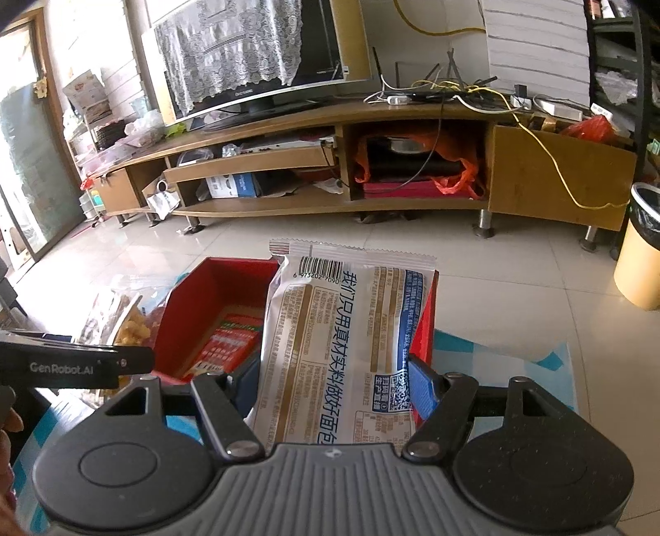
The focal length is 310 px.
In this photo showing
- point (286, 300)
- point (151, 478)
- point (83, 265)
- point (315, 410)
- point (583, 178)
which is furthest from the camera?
point (83, 265)

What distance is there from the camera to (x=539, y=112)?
22.43 inches

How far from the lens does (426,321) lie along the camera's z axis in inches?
9.66

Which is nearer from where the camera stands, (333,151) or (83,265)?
(333,151)

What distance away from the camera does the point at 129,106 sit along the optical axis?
1.229 meters

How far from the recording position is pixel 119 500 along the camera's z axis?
33mm

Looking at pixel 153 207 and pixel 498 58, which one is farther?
pixel 153 207

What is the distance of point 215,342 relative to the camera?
1.083ft

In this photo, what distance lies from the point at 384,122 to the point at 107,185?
145.2 centimetres

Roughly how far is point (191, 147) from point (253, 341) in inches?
33.61

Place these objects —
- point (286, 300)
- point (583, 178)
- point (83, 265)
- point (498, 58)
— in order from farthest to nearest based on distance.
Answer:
1. point (83, 265)
2. point (498, 58)
3. point (583, 178)
4. point (286, 300)

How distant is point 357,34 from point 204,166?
2.153 feet

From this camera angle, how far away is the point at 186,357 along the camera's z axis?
1.073 feet

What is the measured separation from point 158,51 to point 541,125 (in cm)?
139.8

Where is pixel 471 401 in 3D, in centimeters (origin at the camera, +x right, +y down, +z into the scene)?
(3.9, 3.2, 7.6)

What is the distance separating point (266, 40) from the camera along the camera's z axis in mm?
755

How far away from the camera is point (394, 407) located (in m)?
0.123

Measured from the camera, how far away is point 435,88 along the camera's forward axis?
72.8 centimetres

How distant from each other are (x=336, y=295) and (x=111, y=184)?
5.581ft

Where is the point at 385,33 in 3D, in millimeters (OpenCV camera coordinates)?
(186, -889, 795)

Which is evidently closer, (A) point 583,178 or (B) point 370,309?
(B) point 370,309

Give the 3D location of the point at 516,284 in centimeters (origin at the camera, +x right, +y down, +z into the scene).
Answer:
(46.8, -0.6, 68.7)

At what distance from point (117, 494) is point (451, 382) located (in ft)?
0.306
